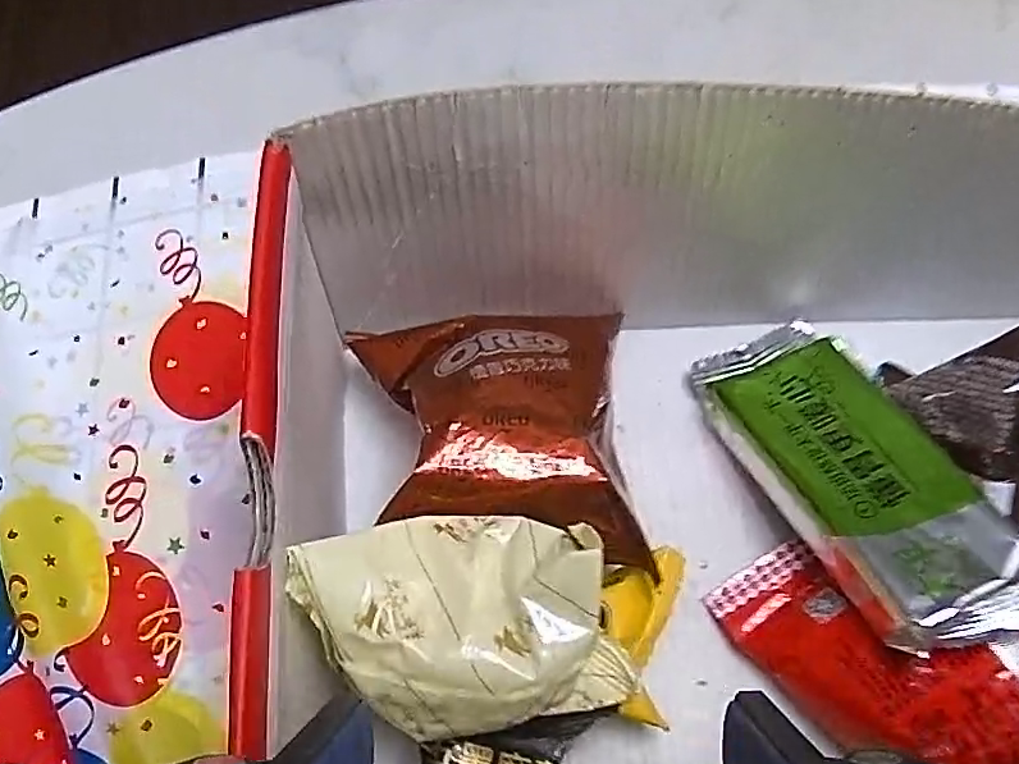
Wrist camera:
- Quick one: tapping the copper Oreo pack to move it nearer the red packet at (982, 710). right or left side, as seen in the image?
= left
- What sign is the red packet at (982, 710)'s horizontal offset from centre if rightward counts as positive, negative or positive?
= positive
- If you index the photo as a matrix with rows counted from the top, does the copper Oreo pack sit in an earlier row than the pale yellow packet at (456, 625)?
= yes
